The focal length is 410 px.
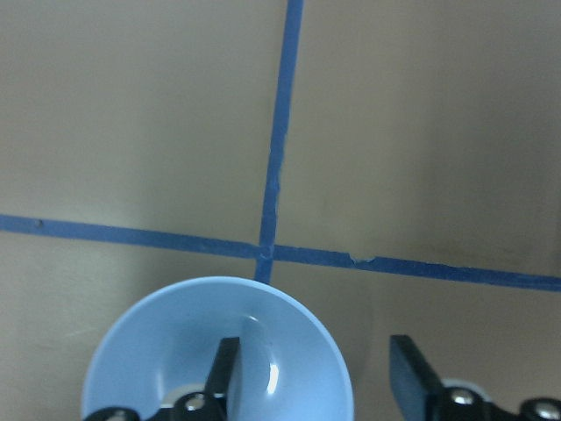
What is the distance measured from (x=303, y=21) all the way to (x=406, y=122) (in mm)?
83

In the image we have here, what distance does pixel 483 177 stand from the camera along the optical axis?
9.85 inches

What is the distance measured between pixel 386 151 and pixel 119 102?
0.514 ft

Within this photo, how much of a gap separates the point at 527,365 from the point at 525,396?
2.1 centimetres

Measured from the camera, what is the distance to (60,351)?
24.2cm

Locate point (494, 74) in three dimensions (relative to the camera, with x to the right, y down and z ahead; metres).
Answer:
(0.124, -0.081, 0.244)

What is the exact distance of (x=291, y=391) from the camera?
227 millimetres

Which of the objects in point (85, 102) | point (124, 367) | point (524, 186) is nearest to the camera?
point (124, 367)

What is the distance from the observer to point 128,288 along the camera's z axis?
0.241 m

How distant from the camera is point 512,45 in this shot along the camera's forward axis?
243 millimetres

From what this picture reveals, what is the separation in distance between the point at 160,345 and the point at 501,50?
25.8cm

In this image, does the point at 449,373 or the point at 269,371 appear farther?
the point at 449,373

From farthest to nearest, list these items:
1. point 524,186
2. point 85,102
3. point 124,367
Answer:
point 524,186
point 85,102
point 124,367

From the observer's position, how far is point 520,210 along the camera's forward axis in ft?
0.832

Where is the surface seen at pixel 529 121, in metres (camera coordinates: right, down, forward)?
(0.147, -0.054, 0.249)

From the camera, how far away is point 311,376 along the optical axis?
8.60 inches

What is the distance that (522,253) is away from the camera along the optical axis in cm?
25.6

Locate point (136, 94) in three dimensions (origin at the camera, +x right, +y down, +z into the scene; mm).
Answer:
(-86, -65, 232)

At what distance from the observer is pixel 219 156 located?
238 millimetres

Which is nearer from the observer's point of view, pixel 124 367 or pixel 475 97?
pixel 124 367

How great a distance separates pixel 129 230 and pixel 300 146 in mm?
111

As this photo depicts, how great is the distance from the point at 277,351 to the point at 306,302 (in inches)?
1.35
